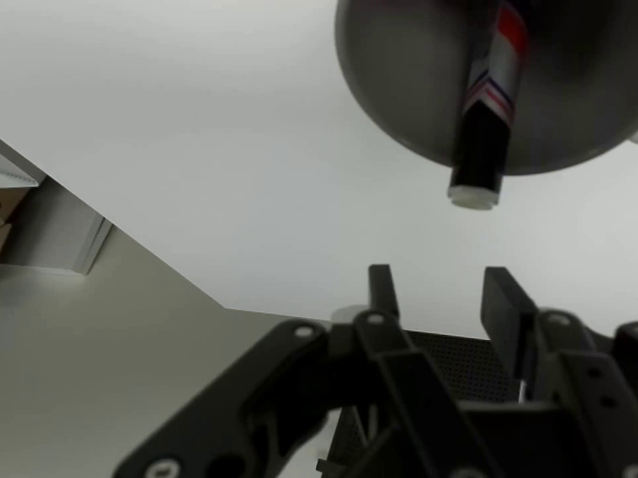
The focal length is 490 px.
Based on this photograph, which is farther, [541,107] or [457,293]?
[457,293]

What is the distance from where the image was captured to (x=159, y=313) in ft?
4.322

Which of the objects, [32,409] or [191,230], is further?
[32,409]

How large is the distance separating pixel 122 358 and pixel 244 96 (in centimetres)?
111.3

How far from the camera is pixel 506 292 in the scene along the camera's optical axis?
142mm

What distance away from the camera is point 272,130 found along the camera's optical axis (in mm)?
387

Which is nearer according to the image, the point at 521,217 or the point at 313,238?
the point at 521,217

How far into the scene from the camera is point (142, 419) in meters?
1.159

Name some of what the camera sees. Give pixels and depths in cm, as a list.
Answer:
- mug [389, 87]: 16.3 cm

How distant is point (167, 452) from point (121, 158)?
1.555 feet

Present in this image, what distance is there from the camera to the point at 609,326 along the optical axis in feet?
1.559

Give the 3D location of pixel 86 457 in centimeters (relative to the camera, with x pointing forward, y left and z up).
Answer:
(117.5, 54.0, -51.1)

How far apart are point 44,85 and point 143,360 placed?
0.948m

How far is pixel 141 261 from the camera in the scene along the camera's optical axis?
1465 mm

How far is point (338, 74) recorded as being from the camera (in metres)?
0.313

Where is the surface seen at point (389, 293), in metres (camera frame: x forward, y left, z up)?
(0.143, -0.021, -0.016)

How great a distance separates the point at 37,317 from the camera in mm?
1554

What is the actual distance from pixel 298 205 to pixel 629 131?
0.357 metres
